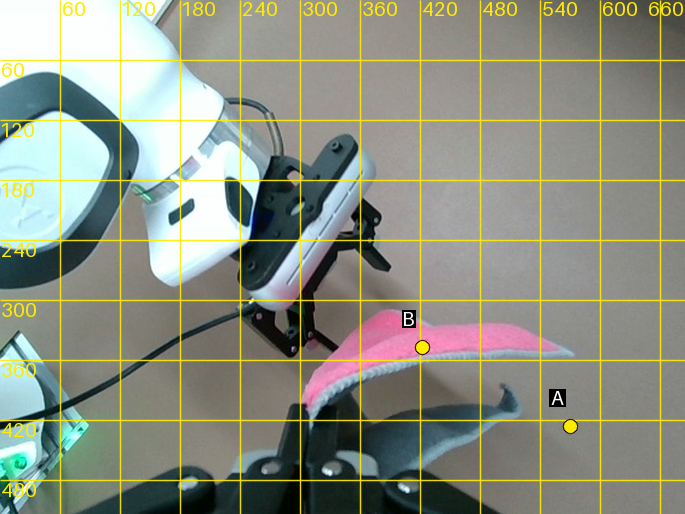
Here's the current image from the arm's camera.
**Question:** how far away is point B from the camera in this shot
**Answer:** 184mm

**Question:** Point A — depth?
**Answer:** 497mm

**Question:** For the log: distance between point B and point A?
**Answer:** 407mm

